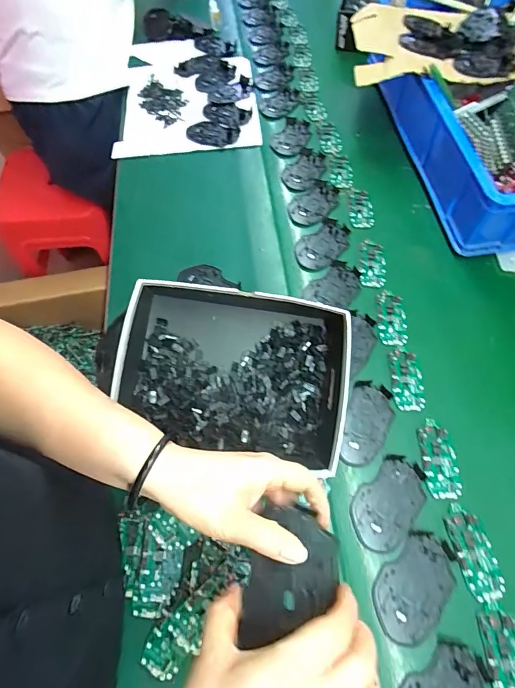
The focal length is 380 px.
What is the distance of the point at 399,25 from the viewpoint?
0.682m

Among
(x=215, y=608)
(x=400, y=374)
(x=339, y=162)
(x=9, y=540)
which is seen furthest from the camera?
(x=339, y=162)

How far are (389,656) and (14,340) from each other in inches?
19.33

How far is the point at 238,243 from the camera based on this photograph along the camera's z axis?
2.271ft

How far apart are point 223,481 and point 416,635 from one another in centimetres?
32.9

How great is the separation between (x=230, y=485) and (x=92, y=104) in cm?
89.7

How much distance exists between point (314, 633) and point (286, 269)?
20.23 inches

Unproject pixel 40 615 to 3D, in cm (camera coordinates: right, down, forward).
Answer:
(-12.3, 15.4, 24.2)

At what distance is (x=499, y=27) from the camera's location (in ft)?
2.104

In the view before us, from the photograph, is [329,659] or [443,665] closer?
[329,659]

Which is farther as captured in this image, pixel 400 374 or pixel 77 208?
pixel 77 208

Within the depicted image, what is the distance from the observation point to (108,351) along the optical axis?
1.908 ft

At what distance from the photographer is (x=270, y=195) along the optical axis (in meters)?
0.725

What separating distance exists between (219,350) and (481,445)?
1.752 ft

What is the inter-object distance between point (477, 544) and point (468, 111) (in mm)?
641

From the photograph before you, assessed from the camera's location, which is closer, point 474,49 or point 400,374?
point 400,374

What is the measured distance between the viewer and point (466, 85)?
2.080 feet

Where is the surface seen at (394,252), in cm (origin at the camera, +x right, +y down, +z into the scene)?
(25.6, -17.0, 68.0)

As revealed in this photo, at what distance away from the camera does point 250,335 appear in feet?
1.671

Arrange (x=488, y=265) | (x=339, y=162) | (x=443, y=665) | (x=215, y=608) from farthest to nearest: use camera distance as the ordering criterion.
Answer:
(x=339, y=162) > (x=488, y=265) > (x=443, y=665) > (x=215, y=608)

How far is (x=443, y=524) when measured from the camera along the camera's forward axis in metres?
0.473

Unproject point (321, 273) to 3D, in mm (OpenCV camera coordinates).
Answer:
(112, -123, 644)

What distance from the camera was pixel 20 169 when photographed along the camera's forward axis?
1.075 meters
